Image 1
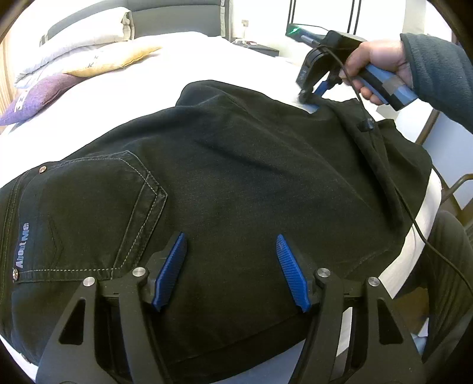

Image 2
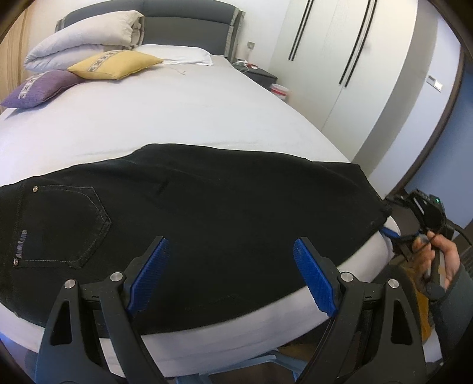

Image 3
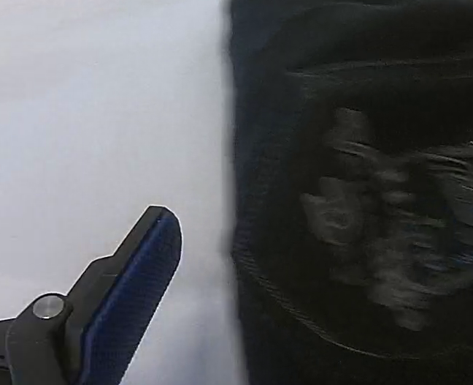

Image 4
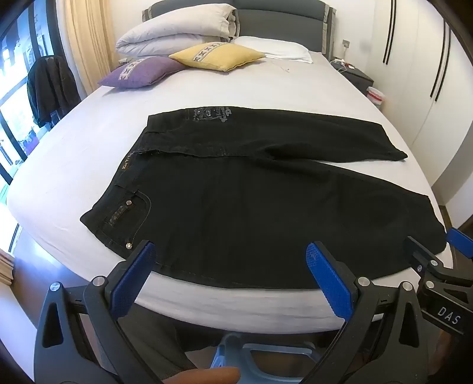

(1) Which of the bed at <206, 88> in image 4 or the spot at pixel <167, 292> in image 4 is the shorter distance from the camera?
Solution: spot at pixel <167, 292> in image 4
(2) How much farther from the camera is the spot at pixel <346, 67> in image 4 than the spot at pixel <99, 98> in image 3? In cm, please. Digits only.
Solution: 123.2
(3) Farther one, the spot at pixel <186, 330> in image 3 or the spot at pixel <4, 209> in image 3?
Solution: spot at pixel <4, 209> in image 3
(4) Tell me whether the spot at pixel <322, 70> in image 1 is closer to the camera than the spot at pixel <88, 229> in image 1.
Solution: No.
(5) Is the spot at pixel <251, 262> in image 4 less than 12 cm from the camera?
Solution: No.
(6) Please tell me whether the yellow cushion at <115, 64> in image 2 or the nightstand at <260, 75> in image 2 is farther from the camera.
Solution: nightstand
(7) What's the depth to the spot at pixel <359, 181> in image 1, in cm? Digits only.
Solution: 18.2
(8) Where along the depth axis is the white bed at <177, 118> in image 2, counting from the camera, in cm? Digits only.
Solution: 39.3
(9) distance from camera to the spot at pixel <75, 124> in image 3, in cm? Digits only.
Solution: 26.3
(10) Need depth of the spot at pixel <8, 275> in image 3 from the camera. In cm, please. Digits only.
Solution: 22.5
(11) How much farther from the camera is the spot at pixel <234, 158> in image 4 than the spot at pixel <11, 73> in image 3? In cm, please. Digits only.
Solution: 5.6
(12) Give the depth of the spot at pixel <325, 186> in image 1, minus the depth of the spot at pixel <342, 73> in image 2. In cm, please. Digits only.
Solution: -118.3
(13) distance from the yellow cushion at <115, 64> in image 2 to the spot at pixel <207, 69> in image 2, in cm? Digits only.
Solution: 59.8
